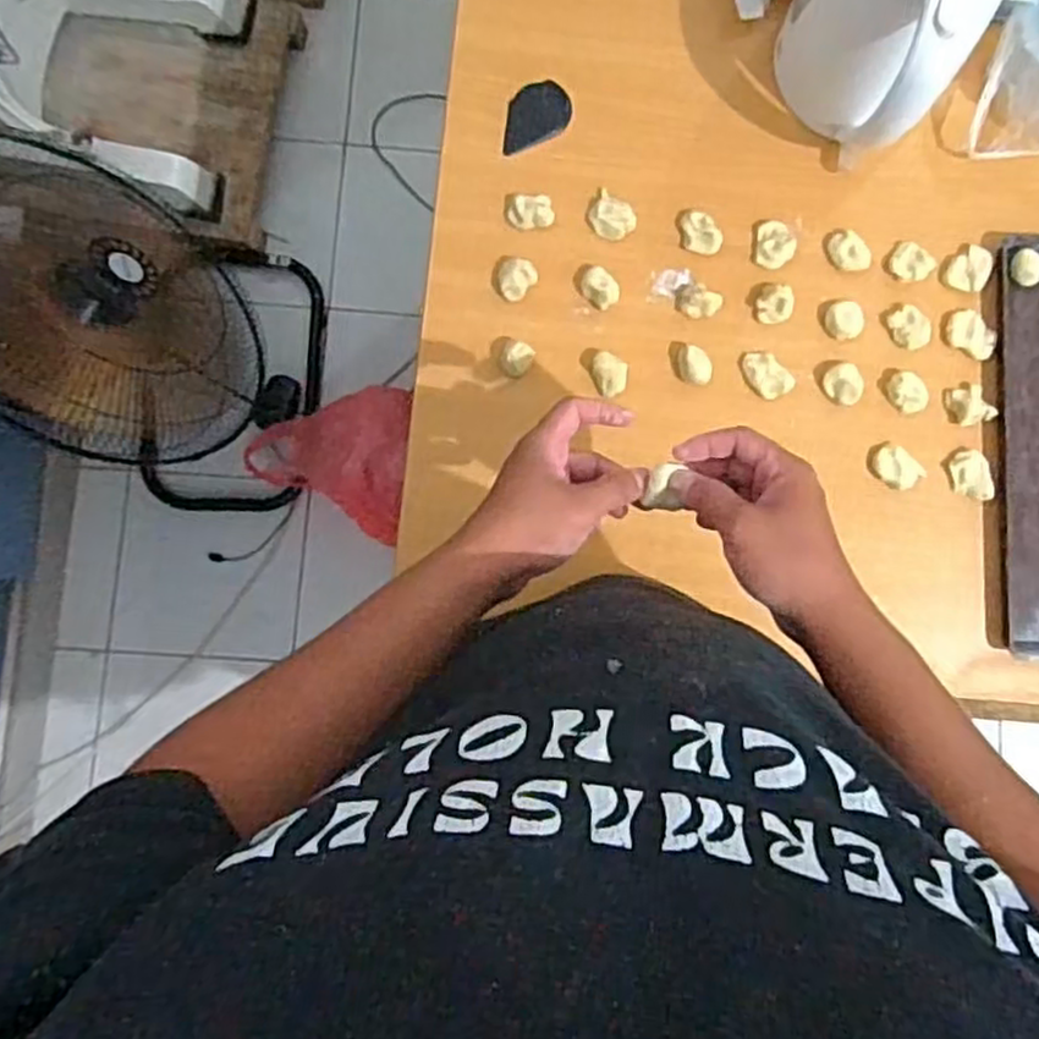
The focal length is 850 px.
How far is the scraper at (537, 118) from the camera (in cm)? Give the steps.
Endpoints: (560, 85), (505, 156)
Actual size ≈ 8.1 cm
Size in pixels = √((560 − 505)² + (156 − 85)²) = 90 px
Distance from the camera = focal length × actual size / size in pixels = 850 × 8.1 / 90 = 76.5 cm
